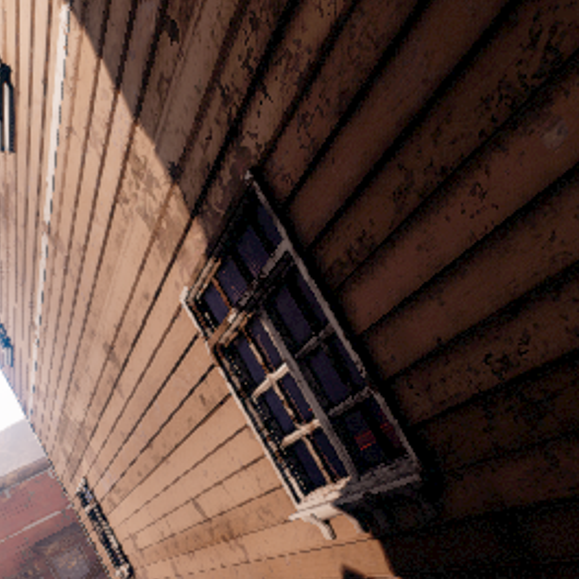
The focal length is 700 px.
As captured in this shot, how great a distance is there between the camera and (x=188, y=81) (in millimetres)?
3300

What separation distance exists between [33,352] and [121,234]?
5.11m

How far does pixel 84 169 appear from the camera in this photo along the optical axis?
195 inches

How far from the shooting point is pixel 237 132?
124 inches

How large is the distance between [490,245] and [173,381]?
10.9 ft

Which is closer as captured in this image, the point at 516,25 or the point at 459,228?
the point at 516,25

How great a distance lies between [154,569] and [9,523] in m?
25.2

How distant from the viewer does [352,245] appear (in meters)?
2.75

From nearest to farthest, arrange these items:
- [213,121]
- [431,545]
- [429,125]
[429,125], [431,545], [213,121]

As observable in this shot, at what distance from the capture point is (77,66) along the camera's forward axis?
434 cm

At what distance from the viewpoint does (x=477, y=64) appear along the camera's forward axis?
6.67 feet

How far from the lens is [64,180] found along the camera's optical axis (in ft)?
17.7

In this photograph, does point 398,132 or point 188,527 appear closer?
point 398,132

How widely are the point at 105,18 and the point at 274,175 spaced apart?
149 centimetres

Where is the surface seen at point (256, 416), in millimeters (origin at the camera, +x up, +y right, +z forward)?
(-766, -202, 4077)

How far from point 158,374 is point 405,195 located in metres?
3.33

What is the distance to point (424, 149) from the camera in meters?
2.29

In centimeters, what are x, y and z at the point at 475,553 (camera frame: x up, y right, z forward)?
(-109, 76, 279)

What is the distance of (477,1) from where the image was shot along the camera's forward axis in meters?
1.96

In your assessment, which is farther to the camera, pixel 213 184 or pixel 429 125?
pixel 213 184

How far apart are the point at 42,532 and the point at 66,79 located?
1196 inches

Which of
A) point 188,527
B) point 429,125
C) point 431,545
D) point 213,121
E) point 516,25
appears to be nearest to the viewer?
point 516,25

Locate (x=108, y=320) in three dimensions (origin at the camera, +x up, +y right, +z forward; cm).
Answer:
(-28, -153, 579)
